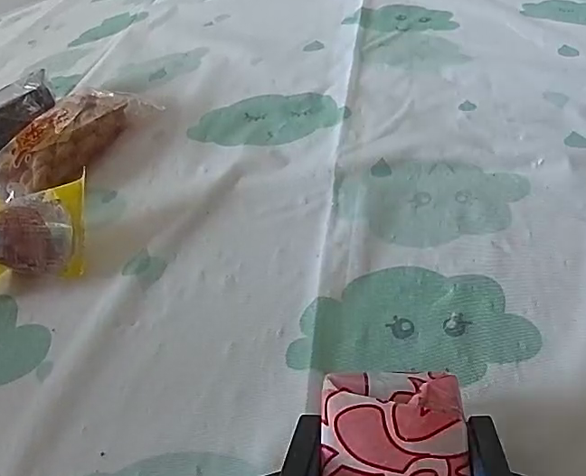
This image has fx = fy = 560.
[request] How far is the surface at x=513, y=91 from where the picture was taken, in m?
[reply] ~0.230 m.
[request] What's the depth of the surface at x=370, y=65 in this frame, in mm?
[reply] ~267 mm.
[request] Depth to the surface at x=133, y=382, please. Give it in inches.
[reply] ~6.2 in.
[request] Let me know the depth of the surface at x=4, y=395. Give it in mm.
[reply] ~166 mm.
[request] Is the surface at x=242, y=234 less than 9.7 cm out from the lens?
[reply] No.
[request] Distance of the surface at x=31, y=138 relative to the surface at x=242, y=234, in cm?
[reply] ~12.9 cm.
